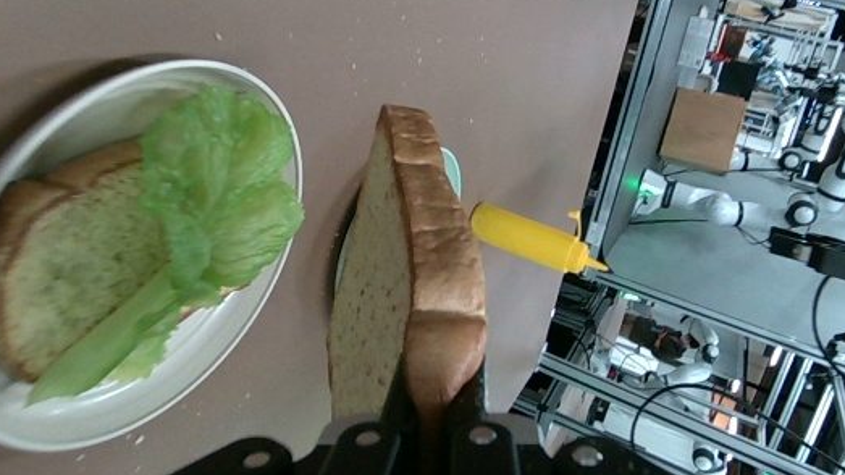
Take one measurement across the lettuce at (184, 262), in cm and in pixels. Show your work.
Actual size ~ 15.7 cm
Opposite edges: (135, 377), (256, 100)
Size in pixels = sqrt((256 - 135)**2 + (377 - 100)**2) = 302 px
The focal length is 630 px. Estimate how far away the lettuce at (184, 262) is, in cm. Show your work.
Distance = focal length * actual size / size in pixels = 630 * 15.7 / 302 = 32.8 cm
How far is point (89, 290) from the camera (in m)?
0.286
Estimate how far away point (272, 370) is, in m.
0.487
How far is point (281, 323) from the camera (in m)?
0.480
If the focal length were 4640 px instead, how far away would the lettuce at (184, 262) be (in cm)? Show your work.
Distance = focal length * actual size / size in pixels = 4640 * 15.7 / 302 = 241.2 cm
